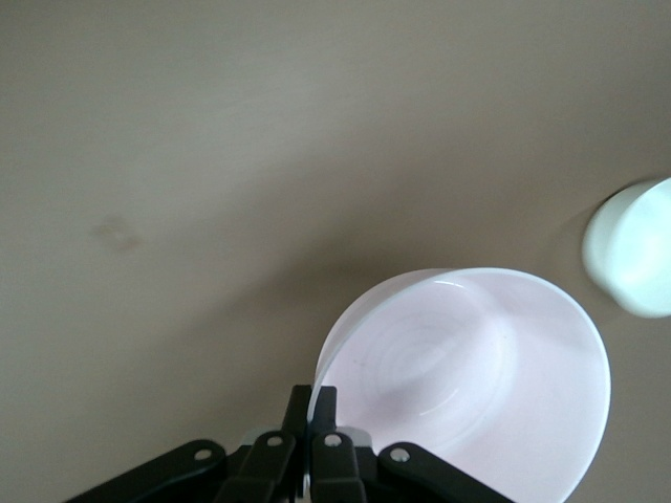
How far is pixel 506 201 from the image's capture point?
0.35m

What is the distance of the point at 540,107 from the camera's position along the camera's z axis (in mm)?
336

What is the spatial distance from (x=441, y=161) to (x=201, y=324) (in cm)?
24.2

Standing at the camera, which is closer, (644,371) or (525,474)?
(525,474)

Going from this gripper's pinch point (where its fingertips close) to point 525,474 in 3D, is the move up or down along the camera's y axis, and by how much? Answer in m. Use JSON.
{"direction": "down", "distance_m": 0.036}

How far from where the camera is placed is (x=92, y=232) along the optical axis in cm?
31.1

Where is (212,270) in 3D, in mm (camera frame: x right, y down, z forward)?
(-103, 12, 331)

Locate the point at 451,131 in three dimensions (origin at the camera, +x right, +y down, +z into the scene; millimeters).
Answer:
(92, -102, 331)

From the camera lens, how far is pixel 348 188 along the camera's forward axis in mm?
331

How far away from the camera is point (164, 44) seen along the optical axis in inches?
11.33

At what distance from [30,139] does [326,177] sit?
8.51 inches

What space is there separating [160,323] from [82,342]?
0.212ft

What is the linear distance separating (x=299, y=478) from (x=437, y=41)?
31.4 centimetres

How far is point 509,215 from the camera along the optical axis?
0.36 m

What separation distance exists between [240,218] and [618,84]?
0.34 metres

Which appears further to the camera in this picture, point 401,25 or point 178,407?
point 178,407

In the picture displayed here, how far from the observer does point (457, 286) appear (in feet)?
0.68

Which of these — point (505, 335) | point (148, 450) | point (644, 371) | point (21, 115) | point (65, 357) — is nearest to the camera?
point (505, 335)

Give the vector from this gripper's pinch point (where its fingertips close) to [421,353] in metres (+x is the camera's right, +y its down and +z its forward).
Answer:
(0.054, -0.011, 0.050)

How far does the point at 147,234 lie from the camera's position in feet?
1.04

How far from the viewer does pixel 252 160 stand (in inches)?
12.40

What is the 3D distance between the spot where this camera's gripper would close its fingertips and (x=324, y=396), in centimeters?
1.8

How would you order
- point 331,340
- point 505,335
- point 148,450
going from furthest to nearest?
point 148,450 > point 505,335 > point 331,340

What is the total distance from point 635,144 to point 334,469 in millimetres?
398

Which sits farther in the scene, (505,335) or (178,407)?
(178,407)

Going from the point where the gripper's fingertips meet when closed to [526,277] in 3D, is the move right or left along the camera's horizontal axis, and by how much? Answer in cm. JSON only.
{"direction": "right", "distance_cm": 8.0}

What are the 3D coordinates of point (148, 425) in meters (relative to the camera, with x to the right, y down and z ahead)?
(-0.168, 0.150, 0.355)
